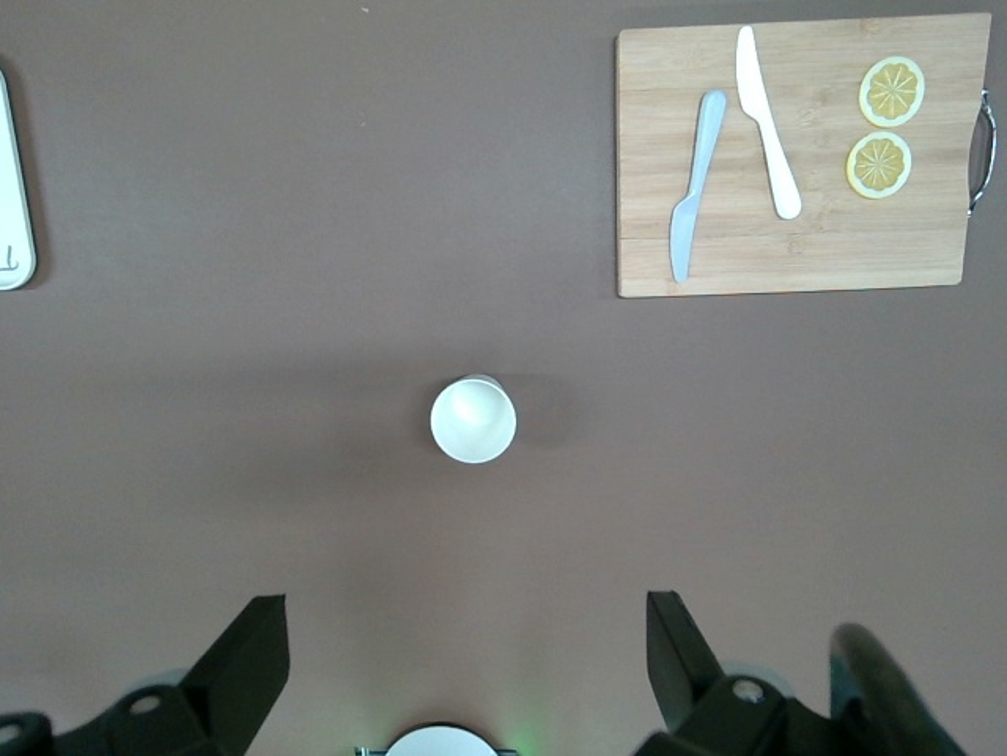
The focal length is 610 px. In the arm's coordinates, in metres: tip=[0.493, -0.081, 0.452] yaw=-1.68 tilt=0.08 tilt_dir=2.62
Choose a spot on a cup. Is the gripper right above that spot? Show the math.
Cup: pixel (474, 418)
Spot straight below the gripper: (505, 355)
Gap right in the picture ≈ -0.030 m
Gap up in the picture ≈ -0.056 m
Picture right, in the arm's axes = (cos(yaw), sin(yaw)) = (cos(-1.68), sin(-1.68)) = (-0.109, -0.994)
Picture up, in the arm's axes = (-sin(yaw), cos(yaw)) = (0.994, -0.109)
Move = gap right * picture right + gap up * picture up = -0.030 * (-0.109, -0.994) + (-0.056) * (0.994, -0.109) = (-0.052, 0.036) m
New position = tip + move = (0.493, -0.081) + (-0.052, 0.036) = (0.441, -0.045) m
Distance to move = sqrt((-0.052)^2 + 0.036^2) = 0.063 m
Lined up (within 0.02 m)? 0.063 >= 0.02, so no
